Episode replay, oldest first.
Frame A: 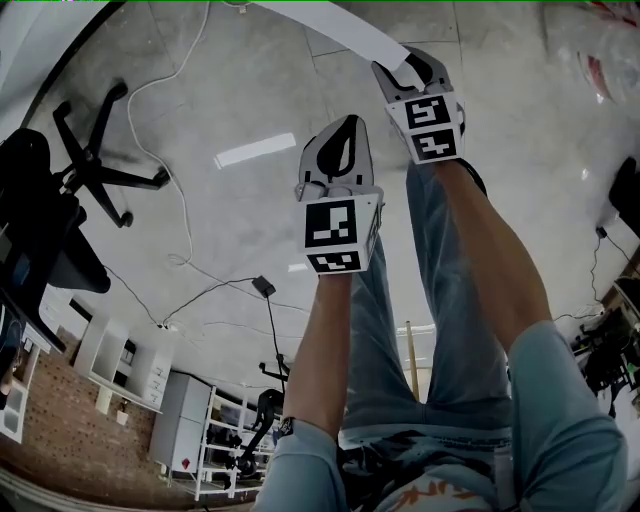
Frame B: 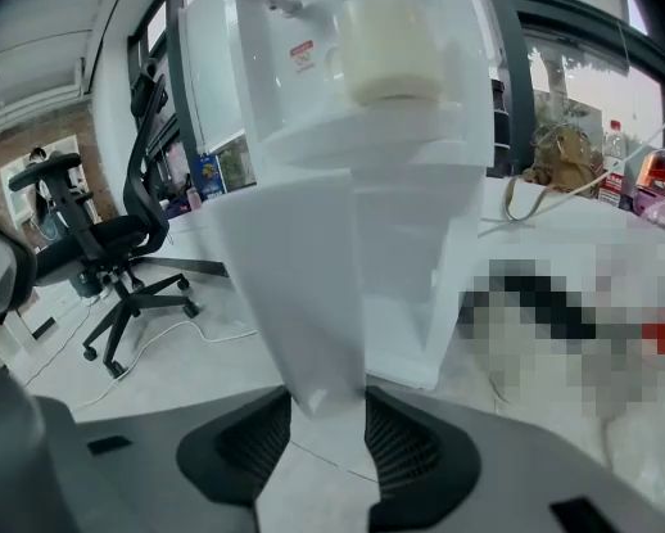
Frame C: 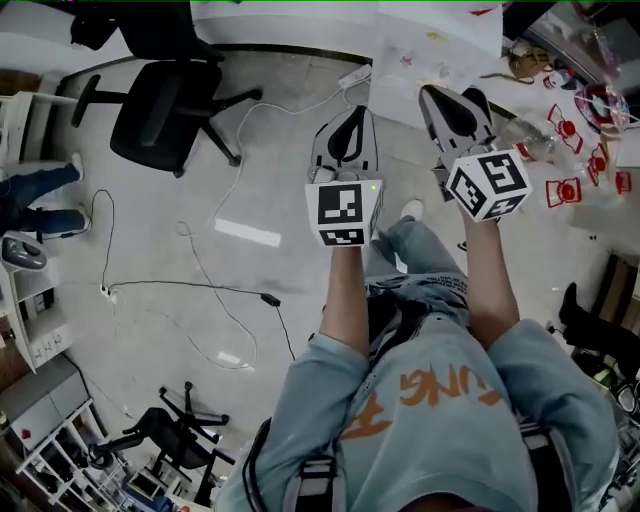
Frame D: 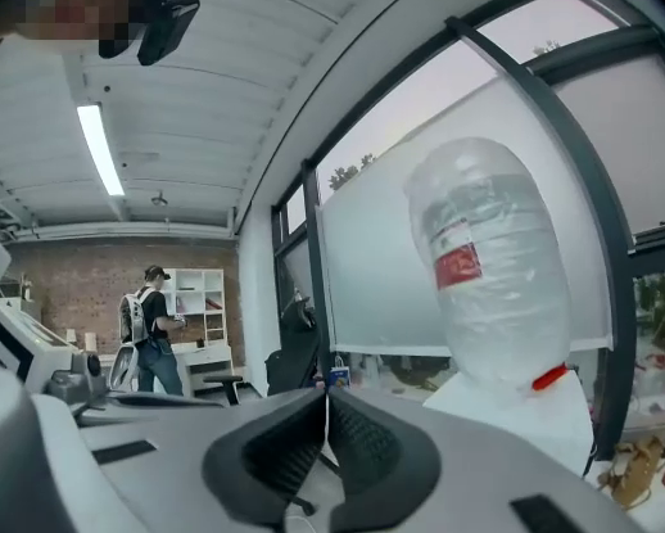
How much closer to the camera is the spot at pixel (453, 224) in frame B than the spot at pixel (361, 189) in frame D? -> 115 cm.
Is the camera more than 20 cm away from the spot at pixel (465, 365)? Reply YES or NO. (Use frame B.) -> YES.
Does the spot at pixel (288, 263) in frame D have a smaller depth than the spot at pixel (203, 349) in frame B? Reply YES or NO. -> NO.
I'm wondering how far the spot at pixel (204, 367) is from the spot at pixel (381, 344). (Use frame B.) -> 51 cm.
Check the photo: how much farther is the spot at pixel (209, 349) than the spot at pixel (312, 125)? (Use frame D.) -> 86 cm.
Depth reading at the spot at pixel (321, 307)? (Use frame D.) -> 160 cm.
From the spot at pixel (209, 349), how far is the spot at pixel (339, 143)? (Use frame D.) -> 312 cm.
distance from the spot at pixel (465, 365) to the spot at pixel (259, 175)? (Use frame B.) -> 56 cm.
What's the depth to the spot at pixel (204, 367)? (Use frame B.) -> 46 cm.
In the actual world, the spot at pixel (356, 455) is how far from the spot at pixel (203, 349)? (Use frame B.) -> 56 cm.
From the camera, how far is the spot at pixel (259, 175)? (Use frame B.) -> 27 cm.
